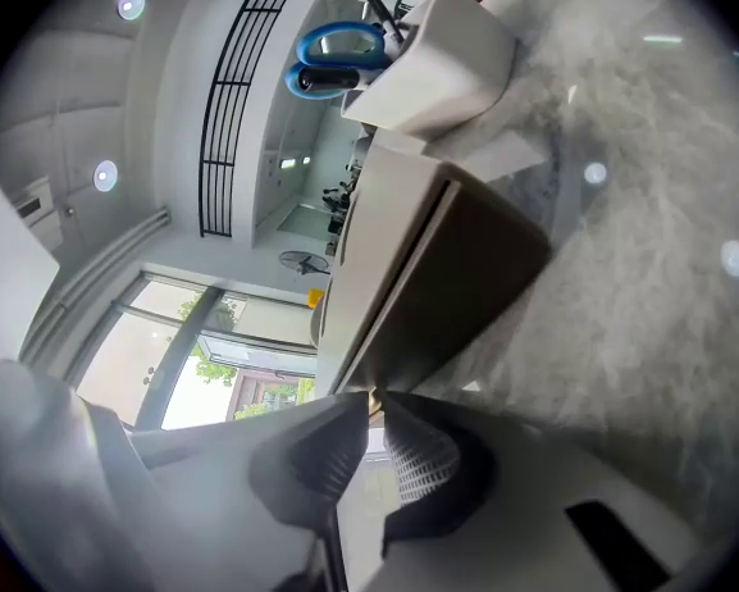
I need to know if the spot at 318,163 is closer than 12 m to the camera.
A) Yes
B) No
A
What's the depth to the spot at 340,121?
A) 5.04 m
B) 9.64 m
C) 2.64 m
A
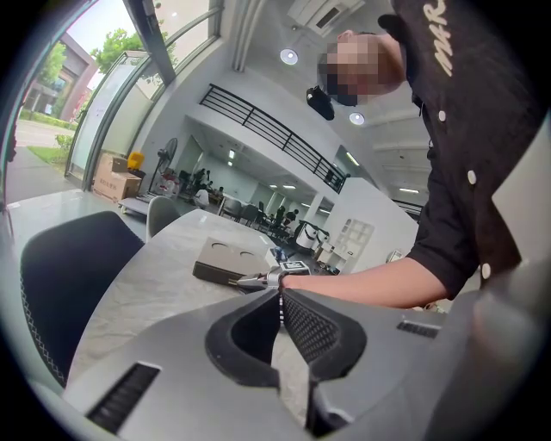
I need to know if the spot at 303,240 is closer than 10 m to the camera.
A) Yes
B) No
A
What's the depth to the spot at 201,284?
A) 0.42 m
B) 0.30 m
B
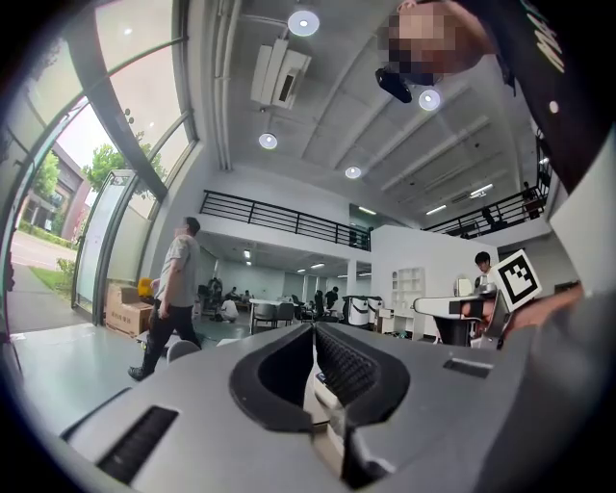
I need to know if the spot at 261,157 is closer than 3 m to the camera.
A) No
B) Yes
A
What's the depth to the spot at 214,331?
A) 1.61 m
B) 2.69 m
B
